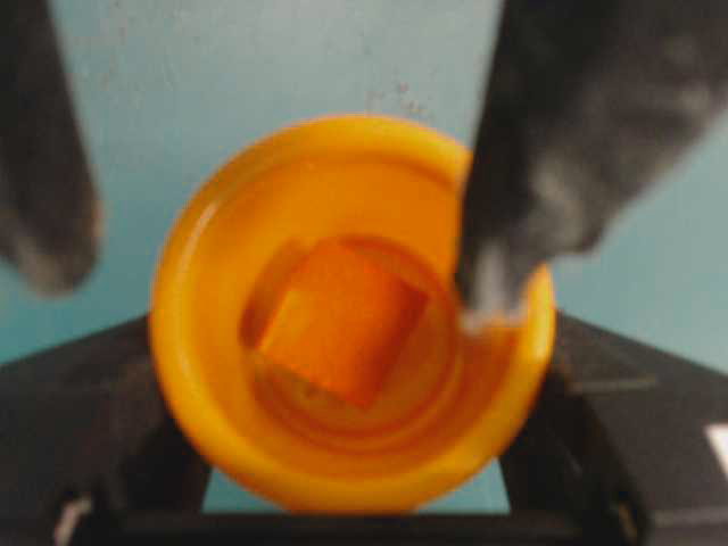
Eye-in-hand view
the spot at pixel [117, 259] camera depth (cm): 22.8
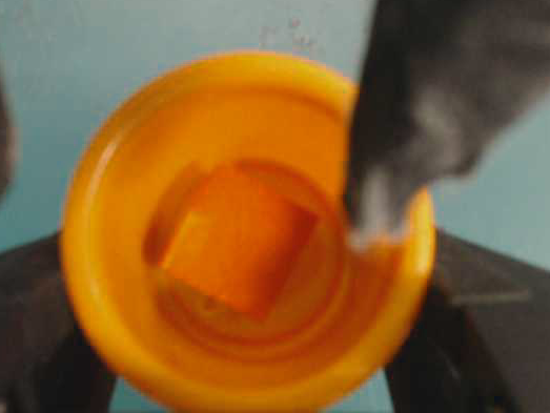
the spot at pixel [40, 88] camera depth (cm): 22.8
